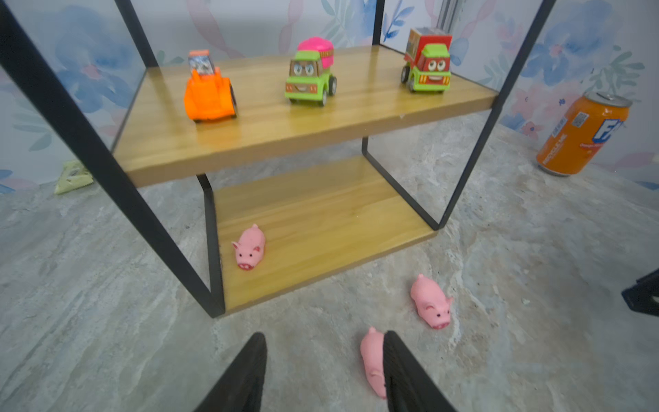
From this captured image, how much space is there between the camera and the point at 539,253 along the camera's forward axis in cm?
30.1

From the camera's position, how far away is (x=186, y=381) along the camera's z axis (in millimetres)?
208

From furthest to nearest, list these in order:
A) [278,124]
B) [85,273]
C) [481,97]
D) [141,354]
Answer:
[85,273], [141,354], [481,97], [278,124]

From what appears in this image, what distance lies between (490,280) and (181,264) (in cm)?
32.5

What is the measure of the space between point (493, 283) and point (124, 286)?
434mm

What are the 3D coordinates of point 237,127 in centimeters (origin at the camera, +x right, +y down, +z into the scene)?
(-5.8, -5.2, 15.4)

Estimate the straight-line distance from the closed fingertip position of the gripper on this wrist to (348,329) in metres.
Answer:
0.159

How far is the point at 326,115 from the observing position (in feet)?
0.547

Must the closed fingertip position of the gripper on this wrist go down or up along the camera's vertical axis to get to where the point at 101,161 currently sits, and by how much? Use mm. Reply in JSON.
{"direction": "up", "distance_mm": 73}

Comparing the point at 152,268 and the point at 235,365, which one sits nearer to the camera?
the point at 235,365

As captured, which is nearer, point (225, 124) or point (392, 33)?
point (225, 124)

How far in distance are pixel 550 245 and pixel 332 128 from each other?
350 mm

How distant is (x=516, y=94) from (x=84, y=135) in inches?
30.76

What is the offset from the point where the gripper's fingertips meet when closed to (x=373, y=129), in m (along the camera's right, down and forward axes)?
(0.036, -0.106, 0.073)

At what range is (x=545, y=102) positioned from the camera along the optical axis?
0.525 metres

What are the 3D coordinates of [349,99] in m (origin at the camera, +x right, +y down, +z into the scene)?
(0.020, -0.085, 0.189)

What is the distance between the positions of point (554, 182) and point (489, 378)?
0.370 m

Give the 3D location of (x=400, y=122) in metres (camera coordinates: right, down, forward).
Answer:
(0.057, -0.062, 0.173)

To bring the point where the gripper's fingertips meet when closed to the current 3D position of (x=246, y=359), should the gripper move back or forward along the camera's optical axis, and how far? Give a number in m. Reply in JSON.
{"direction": "back", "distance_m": 0.018}

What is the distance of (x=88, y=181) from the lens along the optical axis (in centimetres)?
38.9

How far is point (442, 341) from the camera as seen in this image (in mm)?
230

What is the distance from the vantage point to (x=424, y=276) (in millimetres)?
253

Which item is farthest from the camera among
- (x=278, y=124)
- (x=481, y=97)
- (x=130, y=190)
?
(x=481, y=97)

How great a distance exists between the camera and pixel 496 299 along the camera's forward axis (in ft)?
0.850

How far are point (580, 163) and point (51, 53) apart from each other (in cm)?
85.0

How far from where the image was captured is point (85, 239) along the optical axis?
319mm
